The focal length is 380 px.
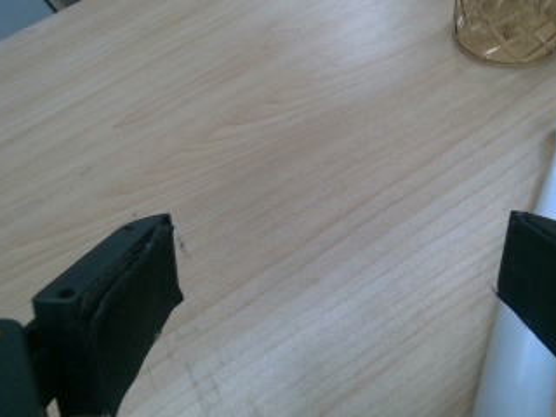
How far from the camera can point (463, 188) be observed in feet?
0.659

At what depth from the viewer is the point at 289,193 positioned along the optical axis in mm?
223

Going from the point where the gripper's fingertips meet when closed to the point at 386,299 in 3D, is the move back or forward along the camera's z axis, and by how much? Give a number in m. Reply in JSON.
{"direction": "forward", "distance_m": 0.070}

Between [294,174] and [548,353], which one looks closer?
[548,353]

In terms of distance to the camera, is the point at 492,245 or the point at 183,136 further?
the point at 183,136

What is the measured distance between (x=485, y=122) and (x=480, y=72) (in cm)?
4.2

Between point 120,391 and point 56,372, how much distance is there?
0.012m

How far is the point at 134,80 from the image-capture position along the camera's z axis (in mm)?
301

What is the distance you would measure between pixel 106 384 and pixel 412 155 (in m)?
0.196

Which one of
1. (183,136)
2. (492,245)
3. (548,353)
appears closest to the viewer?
(548,353)

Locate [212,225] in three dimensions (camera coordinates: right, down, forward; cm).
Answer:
(-3.8, 1.0, 22.5)

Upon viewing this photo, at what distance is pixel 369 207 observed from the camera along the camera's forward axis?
20.8 cm

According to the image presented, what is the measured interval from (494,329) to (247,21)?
0.279 meters

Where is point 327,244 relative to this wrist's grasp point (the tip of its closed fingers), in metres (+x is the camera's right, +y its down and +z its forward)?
(0.011, 0.012, 0.091)

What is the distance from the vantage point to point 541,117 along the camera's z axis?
0.690ft

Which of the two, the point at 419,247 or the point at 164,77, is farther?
the point at 164,77

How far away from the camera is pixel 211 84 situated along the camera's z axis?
0.281 meters

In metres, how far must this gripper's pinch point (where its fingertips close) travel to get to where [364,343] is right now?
0.088

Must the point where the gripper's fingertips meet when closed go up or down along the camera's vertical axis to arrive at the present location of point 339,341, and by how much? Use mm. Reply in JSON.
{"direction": "down", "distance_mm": 56}

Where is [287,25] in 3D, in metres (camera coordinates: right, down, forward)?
(0.008, -0.143, 0.294)

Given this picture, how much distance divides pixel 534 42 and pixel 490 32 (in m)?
0.026

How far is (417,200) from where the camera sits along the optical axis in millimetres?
204

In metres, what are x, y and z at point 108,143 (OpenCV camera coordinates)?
(-0.120, -0.046, 0.274)

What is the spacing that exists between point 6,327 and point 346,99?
22.4 centimetres

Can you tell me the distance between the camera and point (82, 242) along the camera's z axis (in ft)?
0.784

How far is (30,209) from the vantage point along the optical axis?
0.856ft

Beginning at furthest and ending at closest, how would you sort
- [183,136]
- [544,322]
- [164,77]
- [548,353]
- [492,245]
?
1. [164,77]
2. [183,136]
3. [492,245]
4. [548,353]
5. [544,322]
